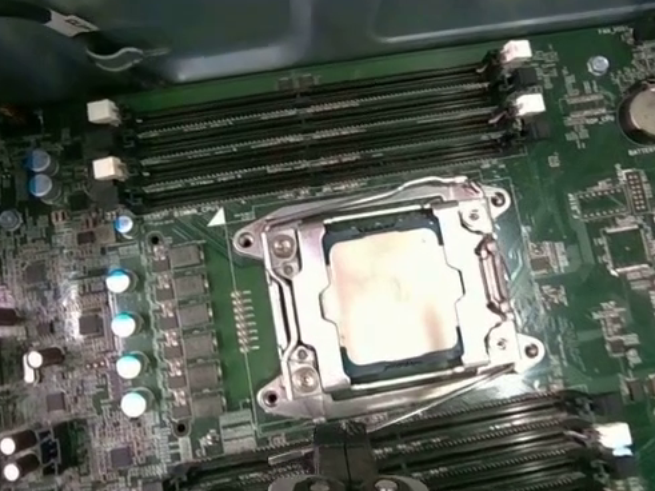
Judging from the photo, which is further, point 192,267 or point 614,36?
point 614,36

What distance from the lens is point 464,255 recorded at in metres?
0.189

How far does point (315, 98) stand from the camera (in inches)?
7.70

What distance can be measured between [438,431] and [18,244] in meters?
0.161

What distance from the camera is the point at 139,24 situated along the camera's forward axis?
0.533 ft

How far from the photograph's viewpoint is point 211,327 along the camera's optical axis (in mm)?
183

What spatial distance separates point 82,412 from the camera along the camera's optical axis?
177 mm

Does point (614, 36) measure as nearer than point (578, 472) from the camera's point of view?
No

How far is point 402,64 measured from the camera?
0.203 meters

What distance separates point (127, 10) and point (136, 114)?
0.043 m

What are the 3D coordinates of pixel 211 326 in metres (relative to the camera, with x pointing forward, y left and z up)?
(0.183, 0.040, -0.028)

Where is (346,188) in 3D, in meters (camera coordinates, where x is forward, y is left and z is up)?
(0.195, -0.007, 0.021)

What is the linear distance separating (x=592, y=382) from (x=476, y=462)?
5.2 centimetres

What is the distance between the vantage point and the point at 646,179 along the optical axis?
20.6 centimetres

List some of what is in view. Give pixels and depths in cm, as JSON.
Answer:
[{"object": "cpu", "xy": [398, 291], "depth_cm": 18.3}]

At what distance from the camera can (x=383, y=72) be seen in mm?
202

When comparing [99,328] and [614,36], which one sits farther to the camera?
[614,36]

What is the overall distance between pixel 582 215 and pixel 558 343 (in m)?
0.049
